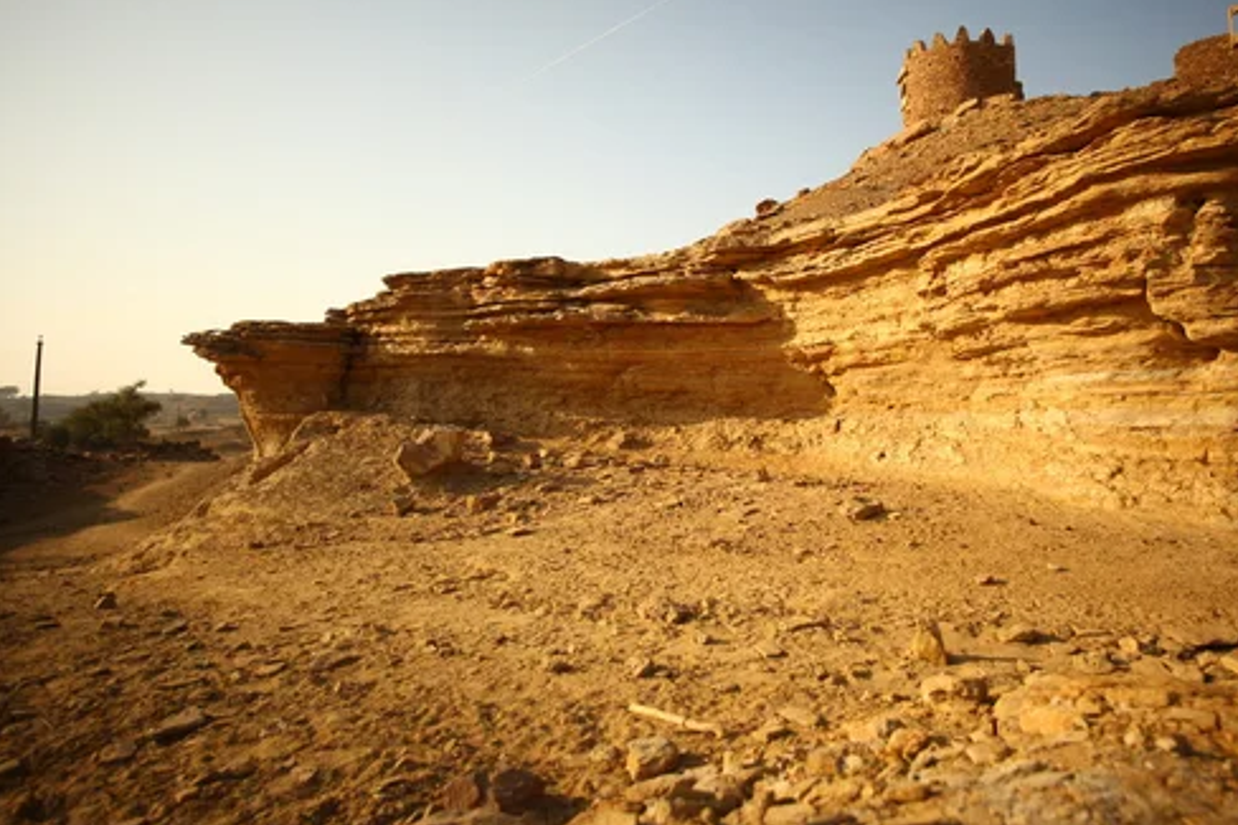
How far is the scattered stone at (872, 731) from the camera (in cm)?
353.3
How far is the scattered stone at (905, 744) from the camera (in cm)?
324.8
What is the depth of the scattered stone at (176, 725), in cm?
412.9
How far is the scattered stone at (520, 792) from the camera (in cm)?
328.1
